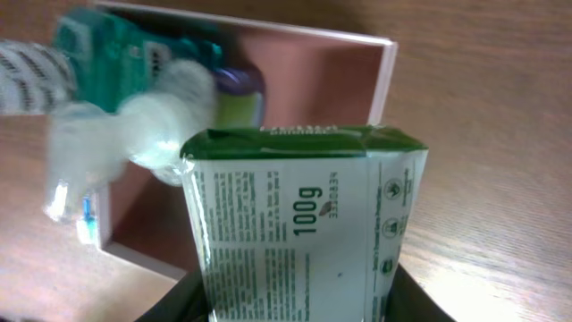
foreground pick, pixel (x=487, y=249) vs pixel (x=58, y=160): pixel (x=58, y=160)
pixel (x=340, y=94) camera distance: 24 cm
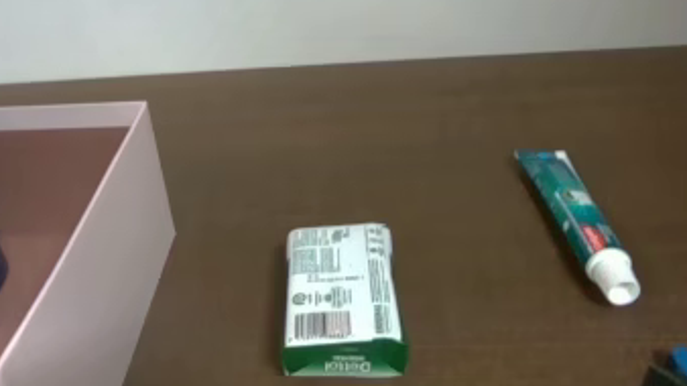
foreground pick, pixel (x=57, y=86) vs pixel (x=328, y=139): pixel (x=328, y=139)
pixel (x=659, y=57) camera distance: 59 cm
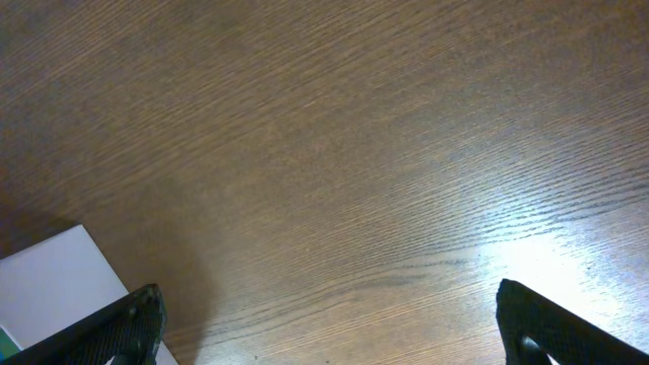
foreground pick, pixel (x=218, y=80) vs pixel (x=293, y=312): pixel (x=218, y=80)
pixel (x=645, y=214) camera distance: 24 cm
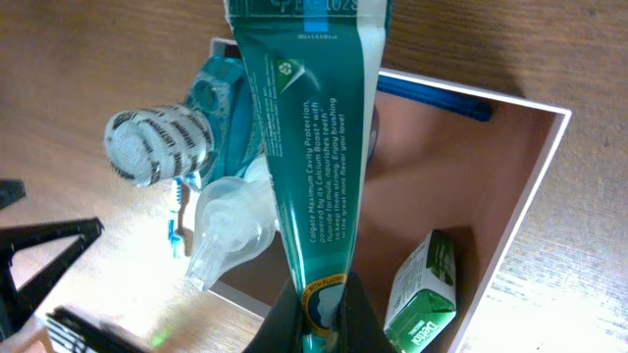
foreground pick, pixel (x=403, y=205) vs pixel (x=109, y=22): pixel (x=403, y=205)
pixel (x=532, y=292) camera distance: 25 cm
